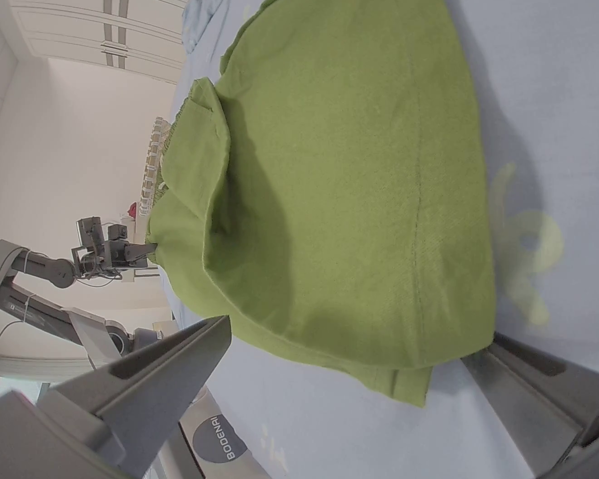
From the lens, the spot at column 360, row 202 is about 3.6 inches away.
Judging by eye, the spot at column 260, row 82 is 5.9 inches from the camera.
The spot at column 267, row 197 is at a depth of 5.7 inches.
The estimated depth of the spot at column 244, row 379 from the camera is 7.9 inches.
The spot at column 290, row 4 is at a depth of 4.6 inches.
From where the picture was taken, the spot at column 526, row 119 is about 1.7 inches away.
